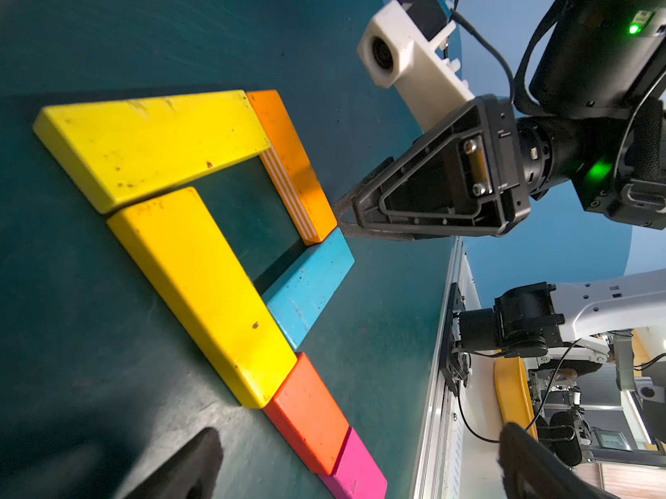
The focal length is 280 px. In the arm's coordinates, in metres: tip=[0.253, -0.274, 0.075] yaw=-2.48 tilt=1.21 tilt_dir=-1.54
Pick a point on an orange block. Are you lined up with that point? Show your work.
Orange block: at (286, 160)
Where the gripper would land if lowered vertically: (240, 416)
Error right in the image ≈ -0.005 m, after correcting for the viewing angle (in raw pixels, the point is right of the landing spot)
Error up in the image ≈ 0.126 m
Image right, in the arm's axes = (cos(yaw), sin(yaw)) = (cos(-2.48), sin(-2.48)) = (-0.789, -0.614)
Image up, in the arm's axes = (-sin(yaw), cos(yaw)) = (0.614, -0.789)
Move = error right × image right + error up × image up = -0.005 × (-0.789, -0.614) + 0.126 × (0.614, -0.789) = (0.081, -0.096) m
Goal = tip + move = (0.253, -0.274) + (0.081, -0.096) = (0.334, -0.370) m
Distance to move = √(0.081² + (-0.096)²) = 0.126 m
Lined up (within 0.02 m)? 0.126 ≥ 0.02, so no
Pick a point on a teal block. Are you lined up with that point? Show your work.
Teal block: at (296, 298)
Where the gripper would land if lowered vertically: (240, 416)
Error right in the image ≈ 0.016 m
Error up in the image ≈ 0.053 m
Image right, in the arm's axes = (cos(yaw), sin(yaw)) = (cos(-2.48), sin(-2.48)) = (-0.789, -0.614)
Image up, in the arm's axes = (-sin(yaw), cos(yaw)) = (0.614, -0.789)
Move = error right × image right + error up × image up = 0.016 × (-0.789, -0.614) + 0.053 × (0.614, -0.789) = (0.020, -0.052) m
Goal = tip + move = (0.253, -0.274) + (0.020, -0.052) = (0.273, -0.326) m
Distance to move = √(0.020² + (-0.052)²) = 0.056 m
Lined up (within 0.02 m)? 0.056 ≥ 0.02, so no
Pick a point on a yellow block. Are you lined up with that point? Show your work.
Yellow block: at (169, 234)
Where the gripper would land if lowered vertically: (240, 416)
Error right in the image ≈ -0.052 m
Error up in the image ≈ 0.059 m
Image right, in the arm's axes = (cos(yaw), sin(yaw)) = (cos(-2.48), sin(-2.48)) = (-0.789, -0.614)
Image up, in the arm's axes = (-sin(yaw), cos(yaw)) = (0.614, -0.789)
Move = error right × image right + error up × image up = -0.052 × (-0.789, -0.614) + 0.059 × (0.614, -0.789) = (0.077, -0.015) m
Goal = tip + move = (0.253, -0.274) + (0.077, -0.015) = (0.330, -0.289) m
Distance to move = √(0.077² + (-0.015)²) = 0.078 m
Lined up (within 0.02 m)? 0.078 ≥ 0.02, so no
